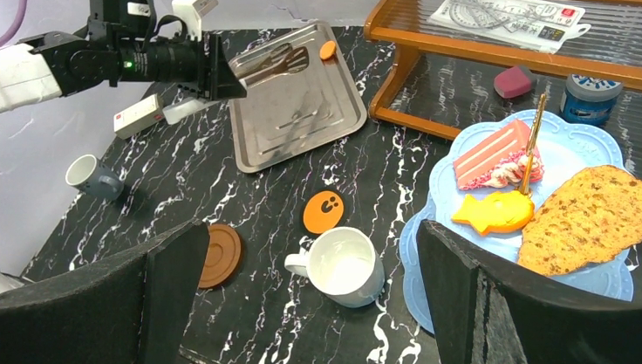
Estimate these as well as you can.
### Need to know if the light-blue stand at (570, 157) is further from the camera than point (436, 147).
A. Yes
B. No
B

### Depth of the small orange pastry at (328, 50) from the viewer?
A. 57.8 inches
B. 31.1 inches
B

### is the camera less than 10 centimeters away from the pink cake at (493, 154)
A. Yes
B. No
B

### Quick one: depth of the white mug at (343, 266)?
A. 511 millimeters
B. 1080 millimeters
A

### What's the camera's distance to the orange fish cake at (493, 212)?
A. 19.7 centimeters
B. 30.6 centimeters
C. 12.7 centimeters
B

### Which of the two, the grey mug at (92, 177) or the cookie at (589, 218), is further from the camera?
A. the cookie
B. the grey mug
B

